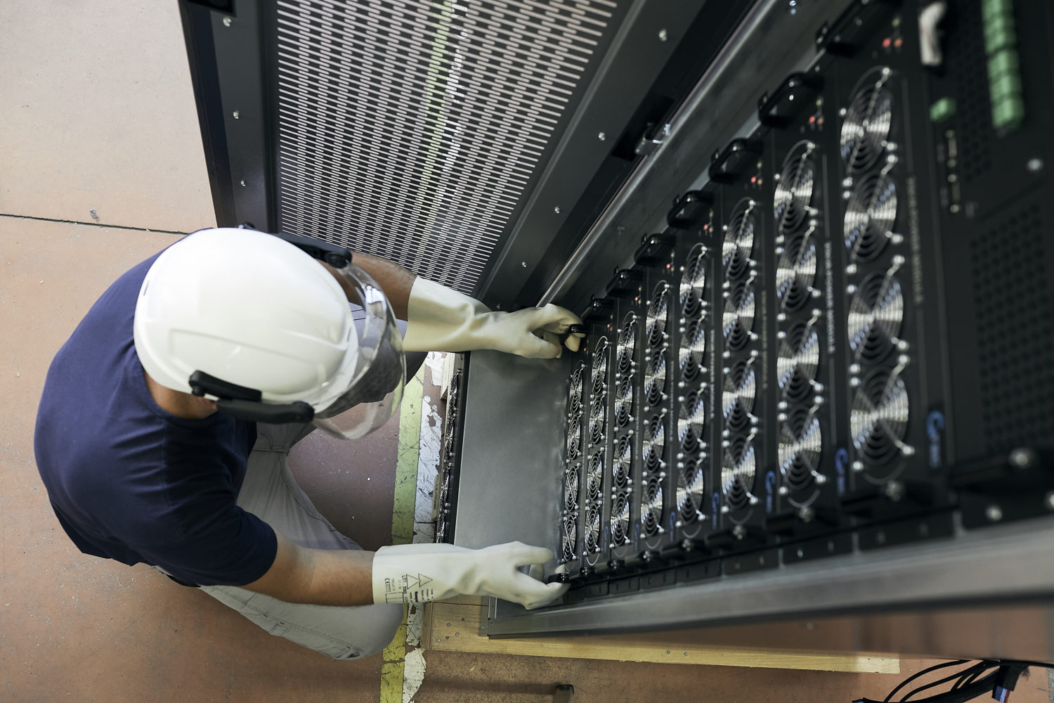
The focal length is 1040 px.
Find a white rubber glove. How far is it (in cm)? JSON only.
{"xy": [459, 573], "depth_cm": 155.3}
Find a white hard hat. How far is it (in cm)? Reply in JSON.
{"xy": [265, 330], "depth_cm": 120.7}
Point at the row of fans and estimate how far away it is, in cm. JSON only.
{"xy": [875, 278], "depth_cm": 92.2}
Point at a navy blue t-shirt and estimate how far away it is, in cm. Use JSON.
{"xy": [141, 458], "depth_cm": 133.8}
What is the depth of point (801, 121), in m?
1.054
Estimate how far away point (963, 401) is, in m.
0.835
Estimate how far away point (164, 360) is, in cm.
122.6
